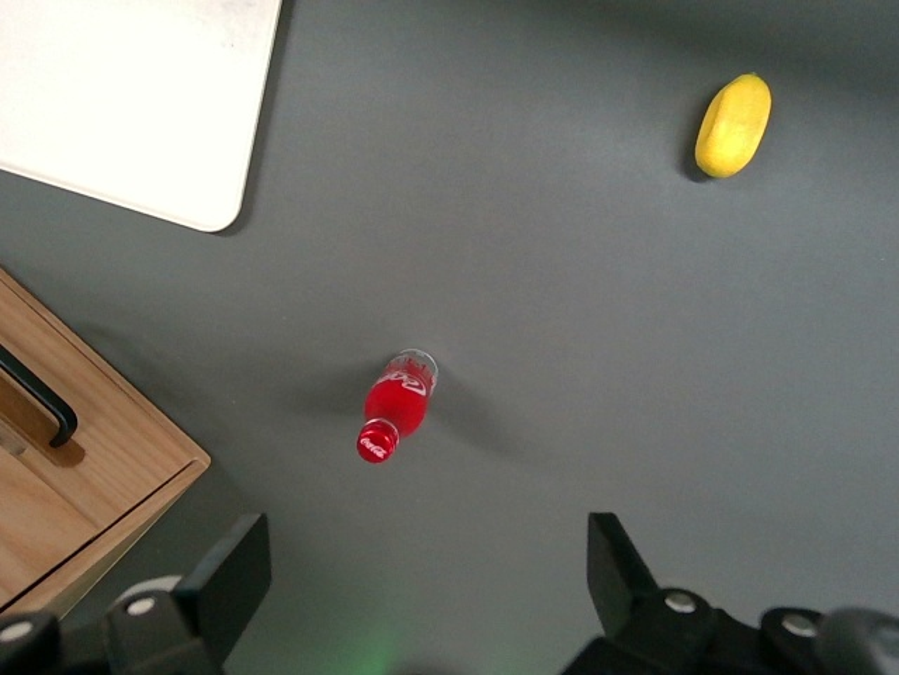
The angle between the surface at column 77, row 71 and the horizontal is 1 deg.
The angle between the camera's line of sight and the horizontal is 76 deg.
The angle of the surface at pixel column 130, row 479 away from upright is 2 deg.
